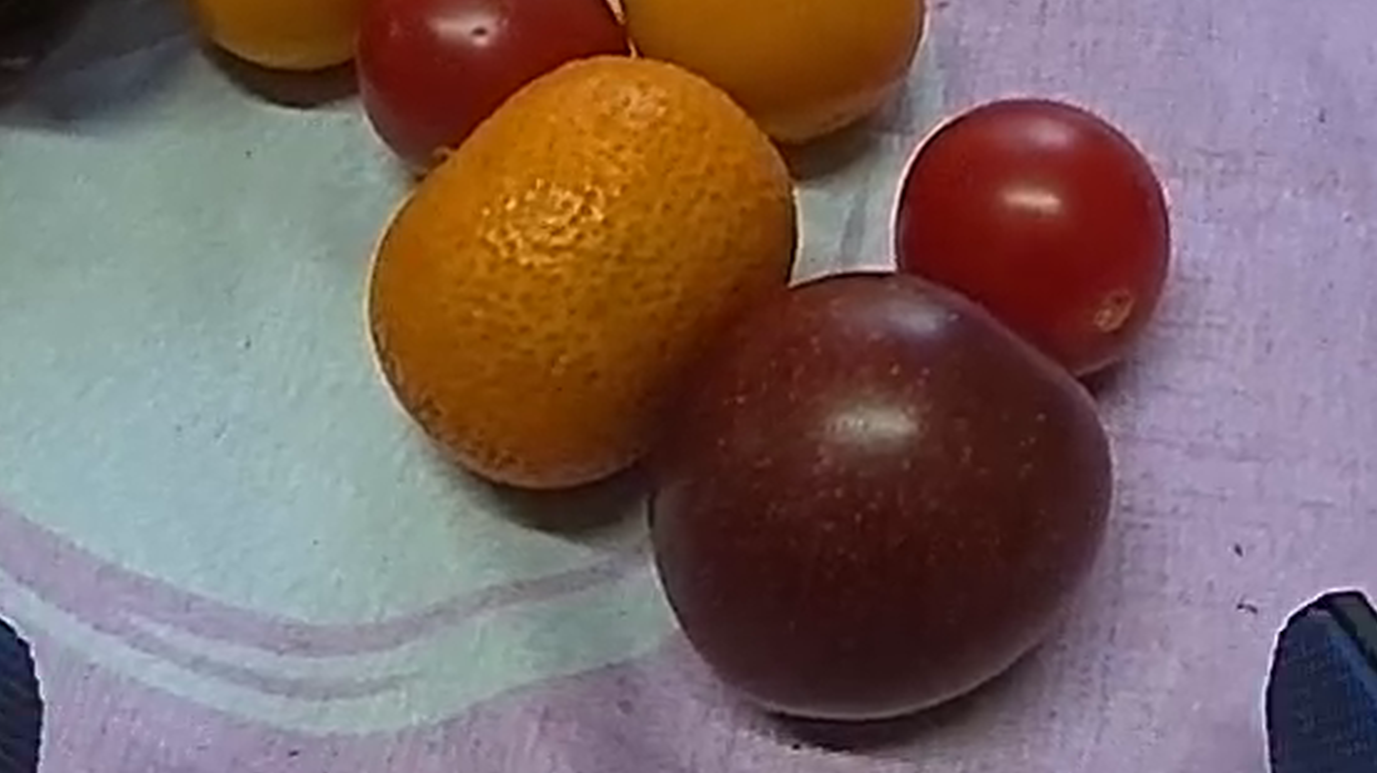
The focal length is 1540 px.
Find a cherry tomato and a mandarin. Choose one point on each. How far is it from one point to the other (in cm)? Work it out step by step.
Cherry tomato: pixel (1035, 229), depth: about 14.9 cm
Mandarin: pixel (580, 264), depth: about 13.6 cm
Gap across the image: about 4.4 cm
Depth gap = 14.9 - 13.6 = 1.3 cm
Distance = sqrt(gap across the image^2 + depth gap^2) = sqrt(4.4^2 + 1.3^2) = 4.6 cm
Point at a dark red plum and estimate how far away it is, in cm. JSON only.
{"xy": [878, 488], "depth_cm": 12.0}
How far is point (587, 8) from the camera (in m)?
0.176
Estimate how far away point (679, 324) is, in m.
0.137
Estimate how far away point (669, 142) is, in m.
0.141
